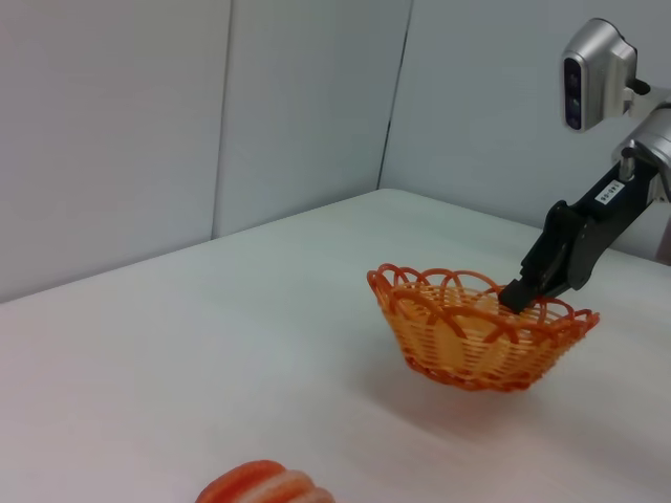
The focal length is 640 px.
Prompt: How much distance lies between pixel (x=150, y=280) and the basket at (x=472, y=340), point to point?
Response: approximately 11.1 inches

Prompt: Could you estimate how far the basket at (x=472, y=340) is from the camera?
Response: approximately 14.0 inches

Prompt: Depth reading at pixel (x=212, y=146)?
Response: approximately 22.9 inches

